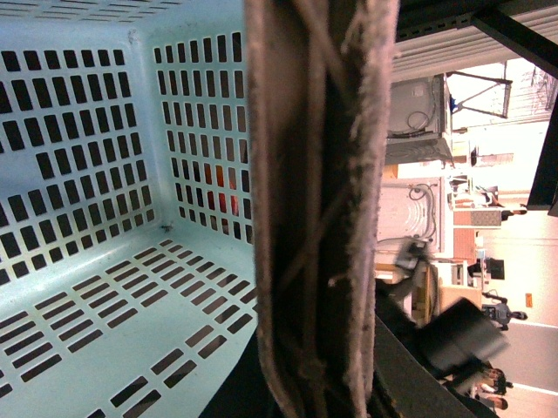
(1) Depth estimate for the surface at (x=138, y=283), please. (Unit: inches)
Solution: 12.2
(2) Depth estimate for the surface at (x=193, y=192), please. (Unit: inches)
Solution: 13.5
(3) Depth estimate for the surface at (x=139, y=125), please. (Unit: inches)
Solution: 12.8
(4) Depth estimate for the surface at (x=133, y=245), please. (Unit: inches)
Solution: 13.9
